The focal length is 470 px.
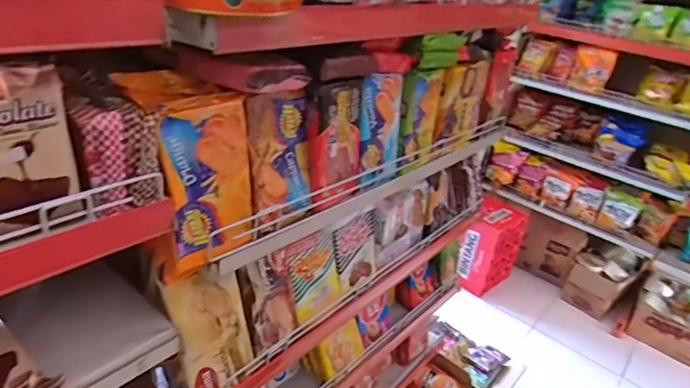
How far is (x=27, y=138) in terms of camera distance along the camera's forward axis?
377mm

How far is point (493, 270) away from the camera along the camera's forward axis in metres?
2.260

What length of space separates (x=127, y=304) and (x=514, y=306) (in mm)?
2042

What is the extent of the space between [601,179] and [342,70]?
1844mm

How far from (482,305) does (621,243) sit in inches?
27.29

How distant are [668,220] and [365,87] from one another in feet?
6.106

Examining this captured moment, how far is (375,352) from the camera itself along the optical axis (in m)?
1.158

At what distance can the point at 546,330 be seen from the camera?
6.859 feet

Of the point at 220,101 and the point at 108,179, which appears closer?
the point at 108,179

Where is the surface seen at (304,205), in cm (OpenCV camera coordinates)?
(-5.9, 1.7, 68.3)

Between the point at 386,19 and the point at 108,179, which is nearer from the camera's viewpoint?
the point at 108,179

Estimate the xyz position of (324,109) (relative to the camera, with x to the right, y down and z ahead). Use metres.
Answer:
(-0.027, -0.116, 0.638)

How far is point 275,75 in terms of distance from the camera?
565mm

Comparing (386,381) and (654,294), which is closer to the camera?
(386,381)

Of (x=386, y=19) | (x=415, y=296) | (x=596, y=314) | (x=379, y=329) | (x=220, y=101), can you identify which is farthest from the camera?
(x=596, y=314)

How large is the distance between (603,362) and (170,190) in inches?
80.73

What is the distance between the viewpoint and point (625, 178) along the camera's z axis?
2.012 metres

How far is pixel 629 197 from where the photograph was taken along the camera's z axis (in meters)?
2.020

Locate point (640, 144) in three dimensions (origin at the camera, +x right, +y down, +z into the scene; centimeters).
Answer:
(122.1, -20.3, 192.7)

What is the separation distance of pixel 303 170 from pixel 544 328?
1834 mm

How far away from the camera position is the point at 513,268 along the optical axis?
2.325 m

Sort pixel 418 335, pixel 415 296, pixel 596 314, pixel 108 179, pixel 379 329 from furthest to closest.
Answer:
pixel 596 314
pixel 418 335
pixel 415 296
pixel 379 329
pixel 108 179

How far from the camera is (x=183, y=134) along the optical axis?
1.646ft
